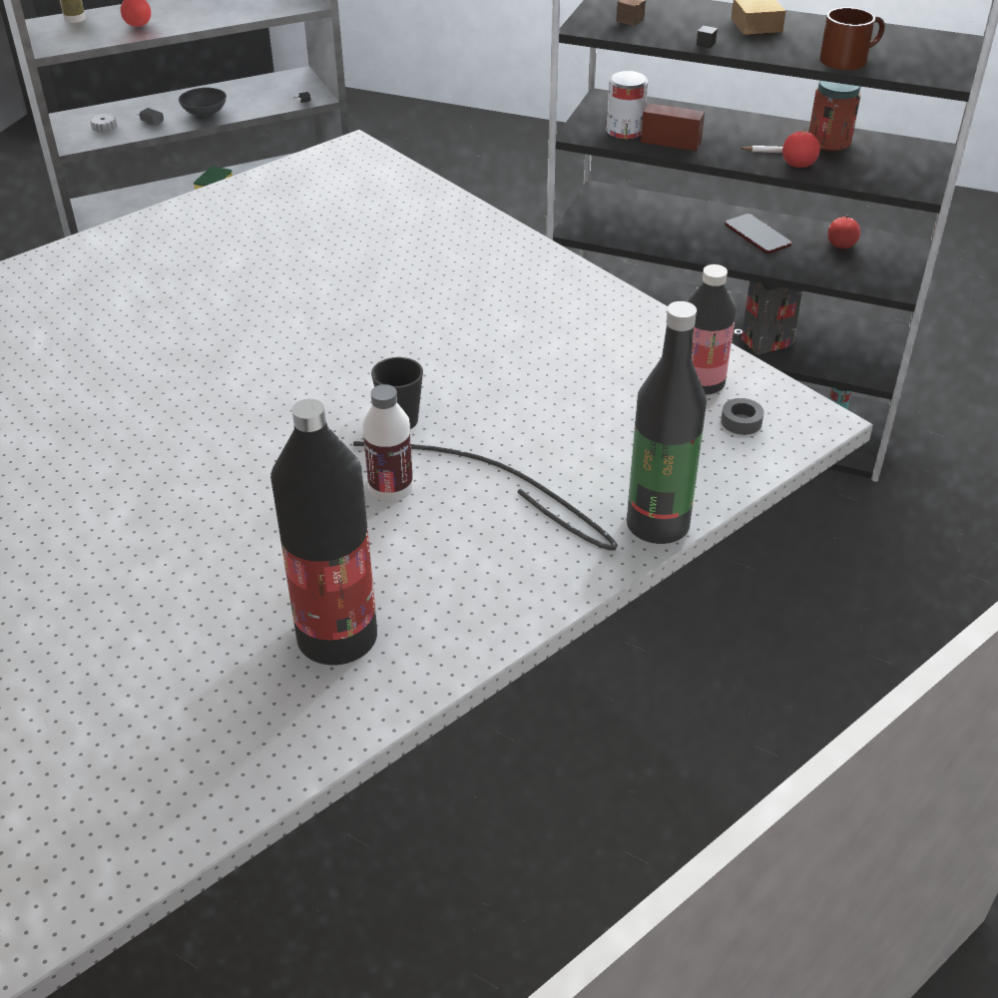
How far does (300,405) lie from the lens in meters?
1.185

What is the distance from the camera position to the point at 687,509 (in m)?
1.473

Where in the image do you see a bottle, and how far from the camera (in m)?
[387, 446], 1.492 m

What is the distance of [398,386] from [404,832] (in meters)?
0.837

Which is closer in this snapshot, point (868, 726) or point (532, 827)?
point (868, 726)

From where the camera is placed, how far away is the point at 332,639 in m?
1.329

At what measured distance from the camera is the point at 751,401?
1.666 metres

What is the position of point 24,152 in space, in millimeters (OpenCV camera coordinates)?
(-1435, -1049, 3853)

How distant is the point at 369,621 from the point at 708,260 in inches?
57.38

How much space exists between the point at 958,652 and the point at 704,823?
1055mm

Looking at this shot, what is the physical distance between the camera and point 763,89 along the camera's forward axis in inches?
145.98

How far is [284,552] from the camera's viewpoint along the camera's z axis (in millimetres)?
1273

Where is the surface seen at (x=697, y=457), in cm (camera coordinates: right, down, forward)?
(22.2, -4.6, 142.9)

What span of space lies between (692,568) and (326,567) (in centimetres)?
138.4

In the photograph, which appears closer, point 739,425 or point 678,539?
point 678,539

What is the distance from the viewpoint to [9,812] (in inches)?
48.02

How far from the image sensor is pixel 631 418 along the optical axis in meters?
1.671

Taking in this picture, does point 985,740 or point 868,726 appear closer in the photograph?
point 868,726
